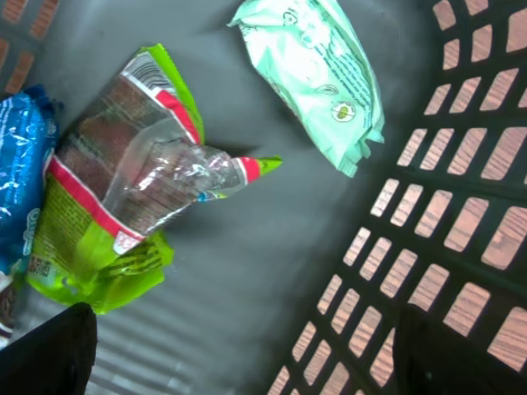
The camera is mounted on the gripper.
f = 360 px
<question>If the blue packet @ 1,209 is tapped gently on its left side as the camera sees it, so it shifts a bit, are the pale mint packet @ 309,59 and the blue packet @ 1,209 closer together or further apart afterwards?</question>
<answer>Closer together</answer>
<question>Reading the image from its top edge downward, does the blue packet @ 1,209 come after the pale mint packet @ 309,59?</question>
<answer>Yes</answer>
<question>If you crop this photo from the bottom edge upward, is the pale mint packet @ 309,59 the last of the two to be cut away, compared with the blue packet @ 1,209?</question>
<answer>Yes</answer>
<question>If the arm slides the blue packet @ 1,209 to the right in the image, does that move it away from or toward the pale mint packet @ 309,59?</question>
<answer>Toward</answer>
